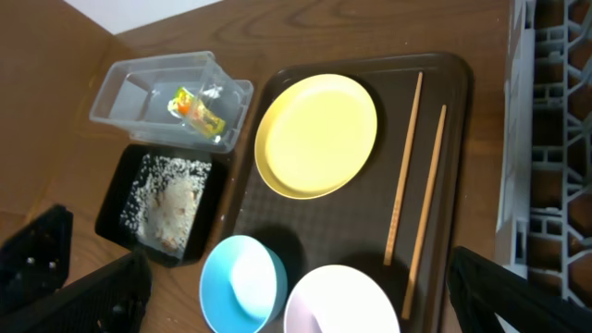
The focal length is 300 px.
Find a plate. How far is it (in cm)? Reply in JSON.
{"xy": [315, 138], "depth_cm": 42.4}
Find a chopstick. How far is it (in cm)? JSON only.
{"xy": [408, 302], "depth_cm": 30.3}
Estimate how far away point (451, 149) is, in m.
0.329
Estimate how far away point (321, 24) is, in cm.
50.0
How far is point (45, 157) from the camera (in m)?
0.845
